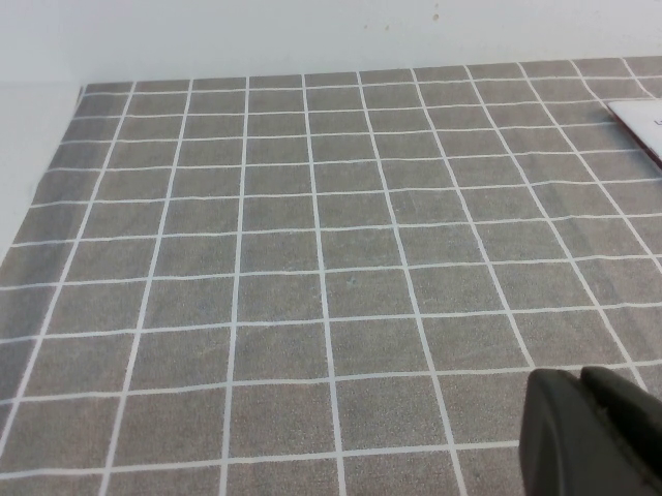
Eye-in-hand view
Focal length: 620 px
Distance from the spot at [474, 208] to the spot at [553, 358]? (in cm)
about 13.7 centimetres
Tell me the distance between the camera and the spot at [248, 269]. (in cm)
about 37.7 centimetres
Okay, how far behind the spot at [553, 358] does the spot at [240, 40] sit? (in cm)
about 26.0 centimetres
